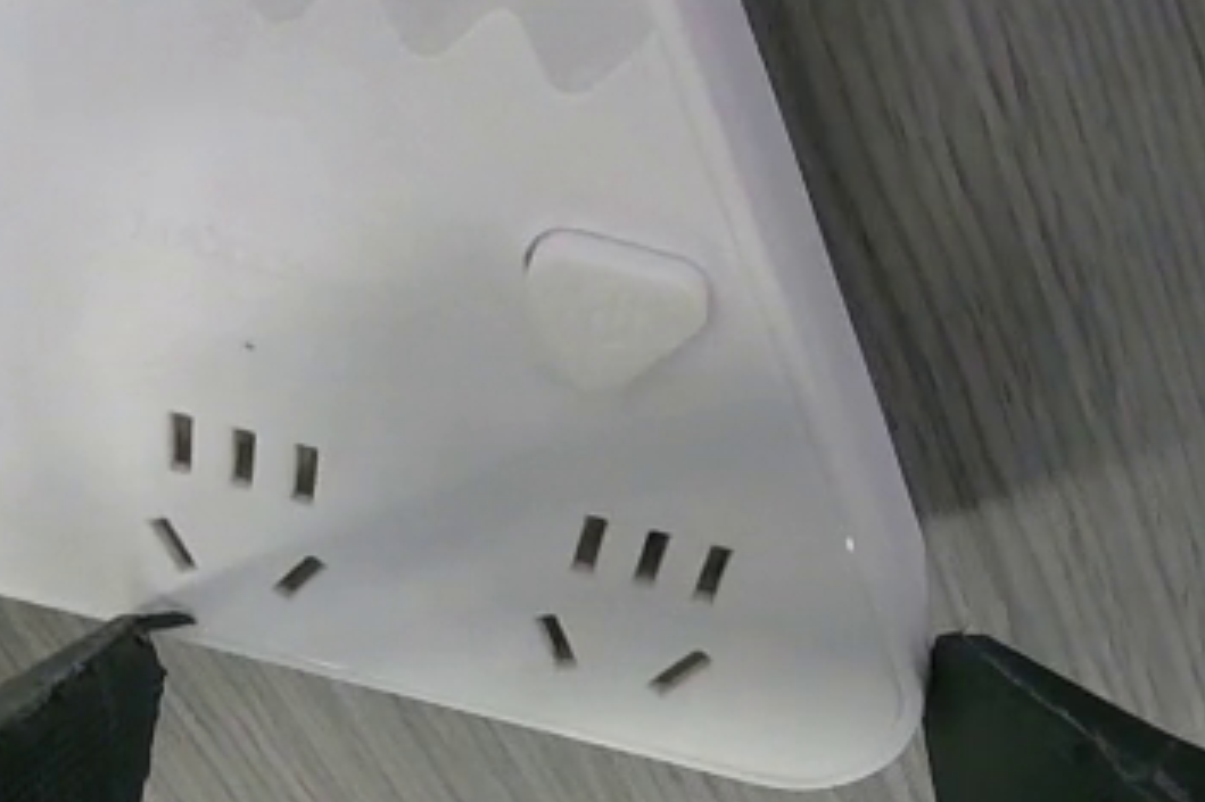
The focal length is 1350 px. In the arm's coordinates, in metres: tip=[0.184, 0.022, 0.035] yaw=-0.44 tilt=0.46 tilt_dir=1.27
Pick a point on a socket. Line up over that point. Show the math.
Socket: at (298, 250)
Spot straight below the gripper: (550, 669)
Gap right in the picture ≈ -0.023 m
Gap up in the picture ≈ 0.048 m
Picture right, in the arm's axes = (cos(yaw), sin(yaw)) = (cos(-0.44), sin(-0.44)) = (0.905, -0.426)
Picture up, in the arm's axes = (-sin(yaw), cos(yaw)) = (0.426, 0.905)
Move = gap right × picture right + gap up × picture up = -0.023 × (0.905, -0.426) + 0.048 × (0.426, 0.905) = (0.000, 0.053) m
Goal = tip + move = (0.184, 0.022) + (0.000, 0.053) = (0.184, 0.075) m
Length of the move = √(0.000² + 0.053²) = 0.053 m
Lined up to begin with (within 0.02 m)? 0.053 ≥ 0.02, so no
